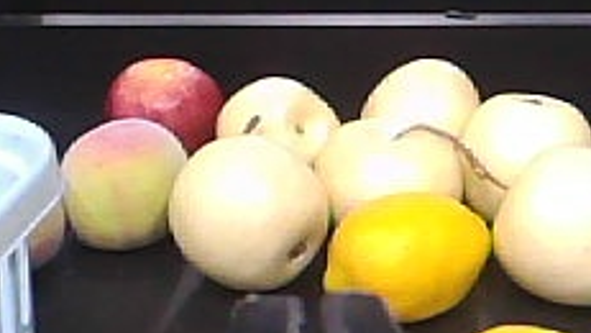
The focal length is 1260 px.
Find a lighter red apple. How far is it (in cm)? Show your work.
Position in the image: (121, 165)
Opposite edges: (124, 119), (124, 249)
Apparent size = 249 - 119 = 130 px
Real size ≈ 7.7 cm
Distance from the camera = focal length × real size / apparent size = 1260 × 7.7 / 130 = 74.6 cm
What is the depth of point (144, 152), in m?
0.73
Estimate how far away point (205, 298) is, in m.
0.68
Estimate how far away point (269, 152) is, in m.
0.68
